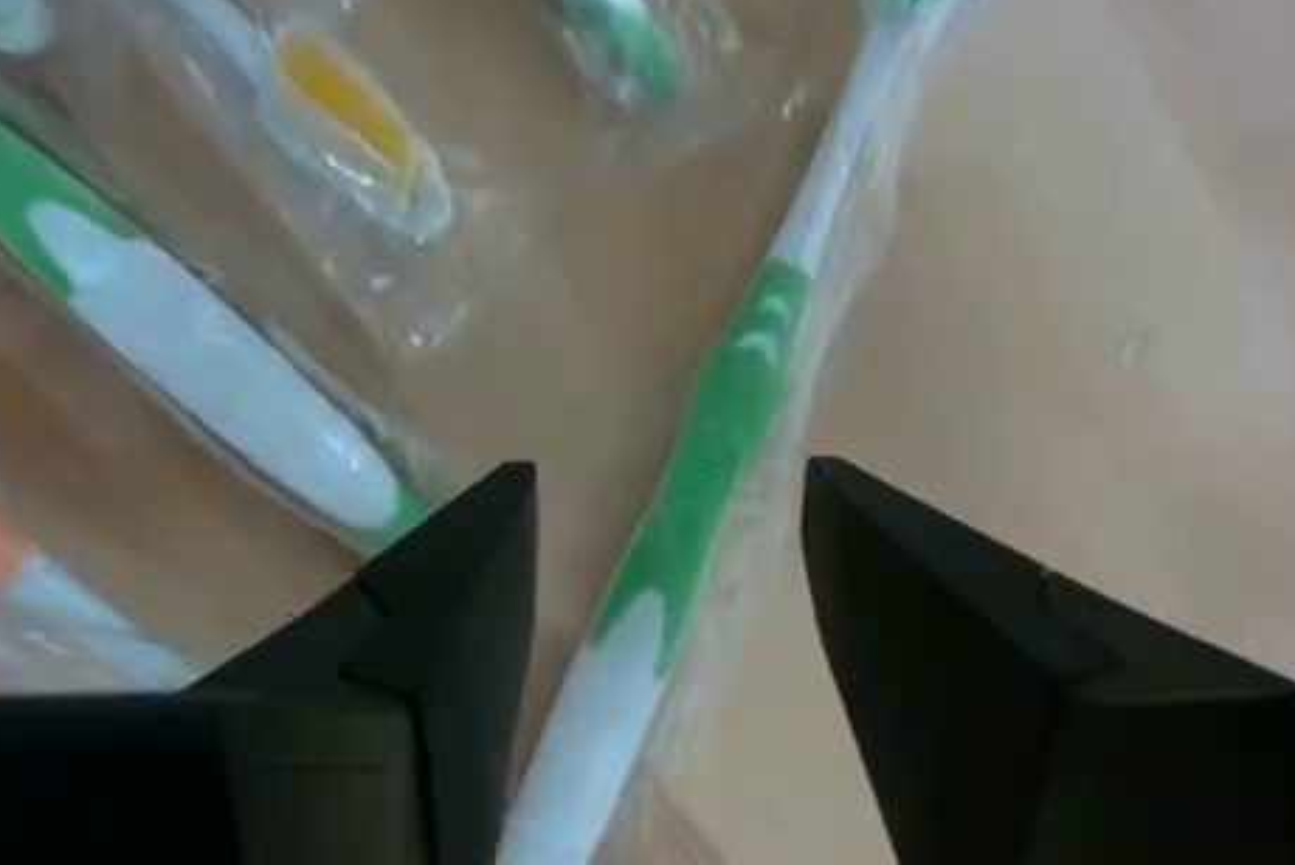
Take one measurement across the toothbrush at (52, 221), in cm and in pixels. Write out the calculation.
Actual size: about 1.3 cm
Endpoints: (19, 260), (84, 186)
Size in pixels = sqrt((84 - 19)^2 + (260 - 186)^2) = 98 px
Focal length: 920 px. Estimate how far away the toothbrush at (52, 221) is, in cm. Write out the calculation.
Distance = focal length * actual size / size in pixels = 920 * 1.3 / 98 = 12.2 cm
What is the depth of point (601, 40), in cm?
12.6
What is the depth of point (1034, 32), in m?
0.131
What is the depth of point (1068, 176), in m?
0.133
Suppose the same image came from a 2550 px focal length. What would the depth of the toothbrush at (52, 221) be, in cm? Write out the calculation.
Distance = focal length * actual size / size in pixels = 2550 * 1.3 / 98 = 33.8 cm
